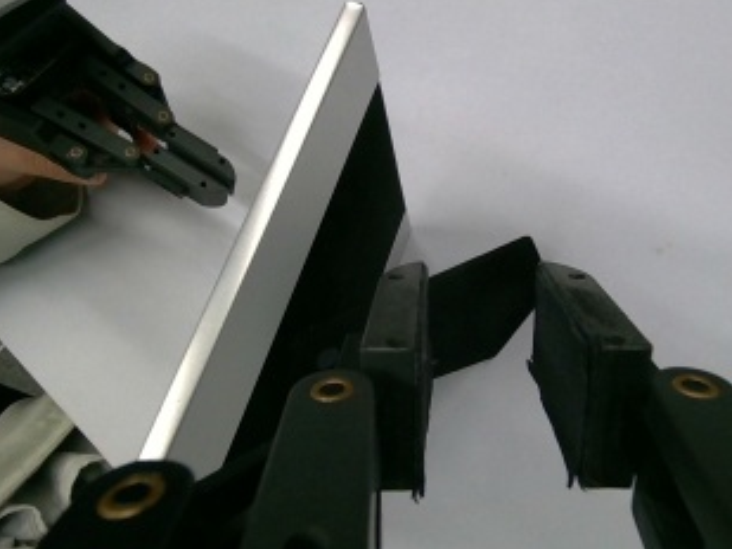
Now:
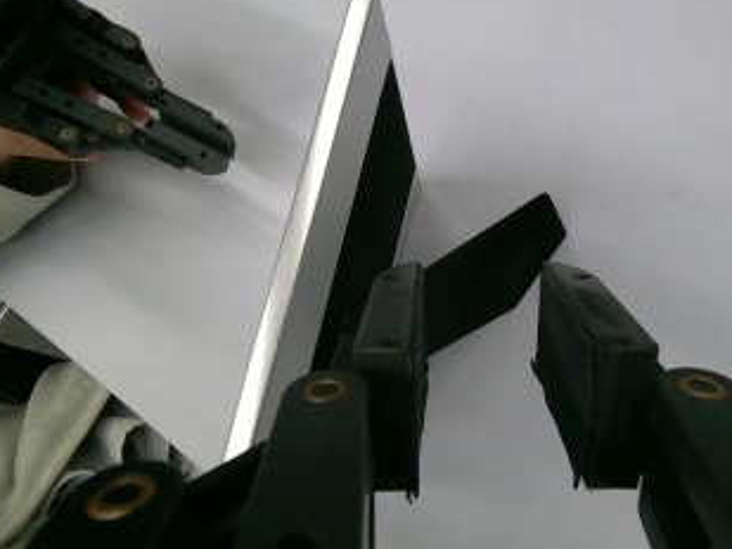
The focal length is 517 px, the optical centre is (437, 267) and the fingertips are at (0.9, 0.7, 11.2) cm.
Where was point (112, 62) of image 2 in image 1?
[130, 94]
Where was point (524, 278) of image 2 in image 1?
[505, 326]
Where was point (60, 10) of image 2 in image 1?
[90, 45]
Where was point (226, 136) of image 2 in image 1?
[227, 169]
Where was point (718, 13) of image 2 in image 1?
[706, 89]
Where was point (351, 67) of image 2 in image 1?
[332, 70]
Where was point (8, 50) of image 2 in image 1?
[35, 73]
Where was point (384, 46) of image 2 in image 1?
[372, 64]
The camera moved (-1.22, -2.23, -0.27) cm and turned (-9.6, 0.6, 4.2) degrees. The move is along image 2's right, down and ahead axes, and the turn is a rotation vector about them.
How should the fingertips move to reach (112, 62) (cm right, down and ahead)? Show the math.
Match in image 1: (130, 94)
Lens distortion: small
Corrected for the turn = (130, 94) rotated by (9.6, -0.6, -4.2) degrees = (84, 15)
Parallax in y = 15 − 62 = -47 px
Pixels from centre = 15 − 267 = -252 px
Depth = (focal length × move down − pixels from centre × move ahead) ÷ parallax = (517 × (-2.23) − (-252) × (-0.27)) ÷ (-47) = (-1152.91 − 68.04) ÷ (-47) = -1220.95 ÷ (-47) = 26.0 cm
Right of the camera ≈ -16.6 cm
Down from the camera ≈ -10.4 cm
Offset = (right, down, depth) − fingertips = (-16.6, -10.4, 26.0) − (0.9, 0.7, 11.2) = (-17.5, -11.1, 14.8) cm
Between the fingers? no
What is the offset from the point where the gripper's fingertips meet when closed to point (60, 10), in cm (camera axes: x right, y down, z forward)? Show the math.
Match in image 1: (90, 45)
Lens distortion: small
Corrected for the turn = (90, 45) rotated by (9.6, -0.6, -4.2) degrees = (30, -39)
Parallax in y = -39 − 10 = -49 px
Pixels from centre = -39 − 267 = -306 px
Depth = (focal length × move down − pixels from centre × move ahead) ÷ parallax = (517 × (-2.23) − (-306) × (-0.27)) ÷ (-49) = (-1152.91 − 82.62) ÷ (-49) = -1235.53 ÷ (-49) = 25.2 cm
Right of the camera ≈ -18.6 cm
Down from the camera ≈ -12.7 cm
Offset = (right, down, depth) − fingertips = (-18.6, -12.7, 25.2) − (0.9, 0.7, 11.2) = (-19.5, -13.4, 14.0) cm
Between the fingers? no
